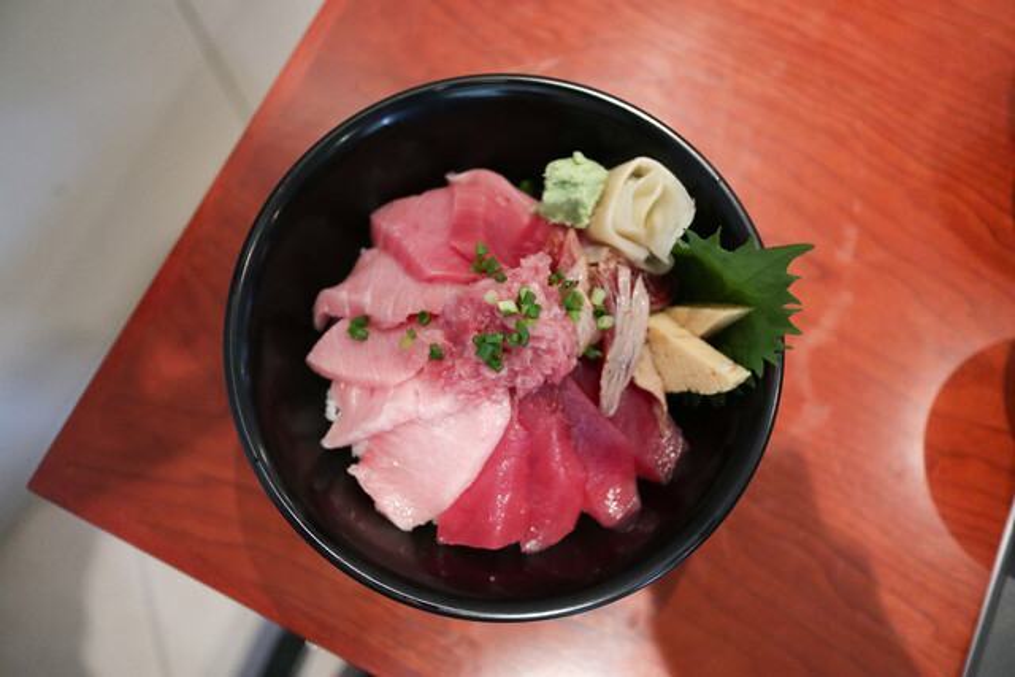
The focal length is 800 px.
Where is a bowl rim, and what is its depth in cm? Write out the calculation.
Pixel: (357, 563)
Edge pixels: (300, 159), (619, 596)
Size in pixels = √((619 - 300)² + (596 - 159)²) = 541 px
Actual size ≈ 16.3 cm
Distance from the camera = focal length × actual size / size in pixels = 800 × 16.3 / 541 = 24.1 cm
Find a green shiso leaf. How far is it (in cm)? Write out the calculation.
Pixel: (744, 290)
Edge pixels: (692, 232), (785, 348)
Size in pixels = √((785 - 692)² + (348 - 232)²) = 149 px
Actual size ≈ 4.8 cm
Distance from the camera = focal length × actual size / size in pixels = 800 × 4.8 / 149 = 25.8 cm
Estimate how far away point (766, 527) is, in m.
0.307
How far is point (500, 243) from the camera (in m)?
0.273
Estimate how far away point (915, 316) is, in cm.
32.4
